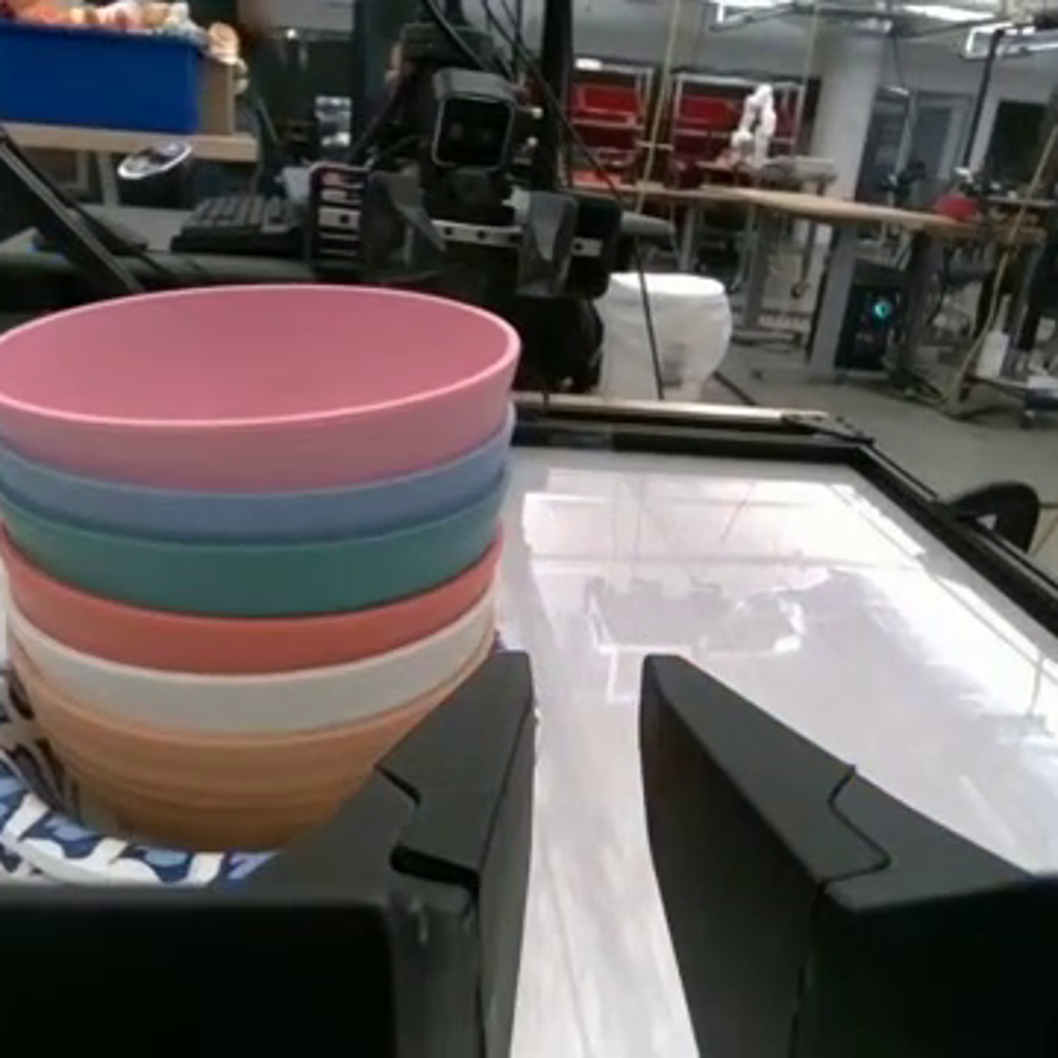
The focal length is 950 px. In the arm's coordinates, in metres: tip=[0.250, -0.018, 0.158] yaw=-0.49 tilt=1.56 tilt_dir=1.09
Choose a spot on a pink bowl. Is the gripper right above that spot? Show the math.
Pink bowl: at (245, 383)
Going straight down, the gripper lands: below the picture
Error right in the picture ~ -0.099 m
Error up in the picture ~ 0.239 m
Picture right, in the arm's axes = (cos(yaw), sin(yaw)) = (cos(-0.49), sin(-0.49)) = (0.882, -0.471)
Picture up, in the arm's axes = (-sin(yaw), cos(yaw)) = (0.471, 0.882)
Move = error right * picture right + error up * picture up = -0.099 * (0.882, -0.471) + 0.239 * (0.471, 0.882) = (0.025, 0.257) m
Target = tip + move = (0.250, -0.018) + (0.025, 0.257) = (0.275, 0.239) m
Length of the move = sqrt(0.025**2 + 0.257**2) = 0.258 m
Lined up (within 0.02 m)? 0.258 >= 0.02, so no
